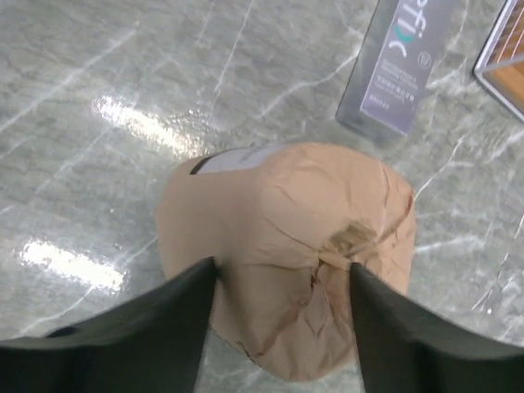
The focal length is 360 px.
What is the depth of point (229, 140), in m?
0.256
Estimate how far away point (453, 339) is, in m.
0.071
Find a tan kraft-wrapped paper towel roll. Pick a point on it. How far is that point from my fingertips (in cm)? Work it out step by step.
Where the fingertips would meet: at (281, 268), depth ~ 14.9 cm
Tan kraft-wrapped paper towel roll: at (285, 217), depth ~ 13.0 cm
Ahead = object depth - fingertip depth = 13.0 - 14.9 = -1.9 cm
Right of the fingertips ~ 0.2 cm
Down from the fingertips ~ -2.0 cm
Distance = sqrt(ahead**2 + right**2 + down**2) = sqrt((-1.9)**2 + 0.2**2 + (-2.0)**2) = 2.8 cm
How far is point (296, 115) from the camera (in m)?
0.270
